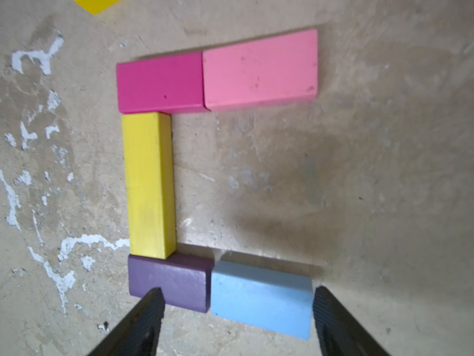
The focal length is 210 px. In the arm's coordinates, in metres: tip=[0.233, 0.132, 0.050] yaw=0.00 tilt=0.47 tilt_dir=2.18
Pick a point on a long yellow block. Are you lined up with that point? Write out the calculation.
Long yellow block: pixel (145, 127)
Spot straight below the gripper: (253, 262)
Offset right in the image ≈ -0.068 m
Offset up in the image ≈ 0.079 m
Image right, in the arm's axes = (cos(yaw), sin(yaw)) = (cos(0.00), sin(0.00)) = (1.000, 0.000)
Image up, in the arm's axes = (-sin(yaw), cos(yaw)) = (0.000, 1.000)
Move = offset right × image right + offset up × image up = -0.068 × (1.000, 0.000) + 0.079 × (0.000, 1.000) = (-0.068, 0.079) m
New position = tip + move = (0.233, 0.132) + (-0.068, 0.079) = (0.165, 0.211) m
Length of the move = √((-0.068)² + 0.079²) = 0.104 m
Lined up (within 0.02 m)? 0.104 ≥ 0.02, so no
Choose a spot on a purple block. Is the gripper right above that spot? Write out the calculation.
Purple block: pixel (181, 275)
Spot straight below the gripper: (253, 262)
Offset right in the image ≈ -0.046 m
Offset up in the image ≈ -0.009 m
Image right, in the arm's axes = (cos(yaw), sin(yaw)) = (cos(0.00), sin(0.00)) = (1.000, 0.000)
Image up, in the arm's axes = (-sin(yaw), cos(yaw)) = (0.000, 1.000)
Move = offset right × image right + offset up × image up = -0.046 × (1.000, 0.000) + (-0.009) × (0.000, 1.000) = (-0.046, -0.009) m
New position = tip + move = (0.233, 0.132) + (-0.046, -0.009) = (0.187, 0.123) m
Length of the move = √((-0.046)² + (-0.009)²) = 0.047 m
Lined up (within 0.02 m)? 0.047 ≥ 0.02, so no
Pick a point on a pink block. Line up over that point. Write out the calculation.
Pink block: pixel (265, 71)
Spot straight below the gripper: (253, 262)
Offset right in the image ≈ 0.007 m
Offset up in the image ≈ 0.103 m
Image right, in the arm's axes = (cos(yaw), sin(yaw)) = (cos(0.00), sin(0.00)) = (1.000, 0.000)
Image up, in the arm's axes = (-sin(yaw), cos(yaw)) = (0.000, 1.000)
Move = offset right × image right + offset up × image up = 0.007 × (1.000, 0.000) + 0.103 × (0.000, 1.000) = (0.007, 0.103) m
New position = tip + move = (0.233, 0.132) + (0.007, 0.103) = (0.240, 0.235) m
Length of the move = √(0.007² + 0.103²) = 0.103 m
Already lined up (within 0.02 m)? 0.103 ≥ 0.02, so no
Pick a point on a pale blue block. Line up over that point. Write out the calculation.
Pale blue block: pixel (265, 299)
Spot straight below the gripper: (253, 262)
Offset right in the image ≈ 0.009 m
Offset up in the image ≈ -0.016 m
Image right, in the arm's axes = (cos(yaw), sin(yaw)) = (cos(0.00), sin(0.00)) = (1.000, 0.000)
Image up, in the arm's axes = (-sin(yaw), cos(yaw)) = (0.000, 1.000)
Move = offset right × image right + offset up × image up = 0.009 × (1.000, 0.000) + (-0.016) × (0.000, 1.000) = (0.009, -0.016) m
New position = tip + move = (0.233, 0.132) + (0.009, -0.016) = (0.242, 0.116) m
Length of the move = √(0.009² + (-0.016)²) = 0.018 m
Already lined up (within 0.02 m)? 0.018 < 0.02, so yes
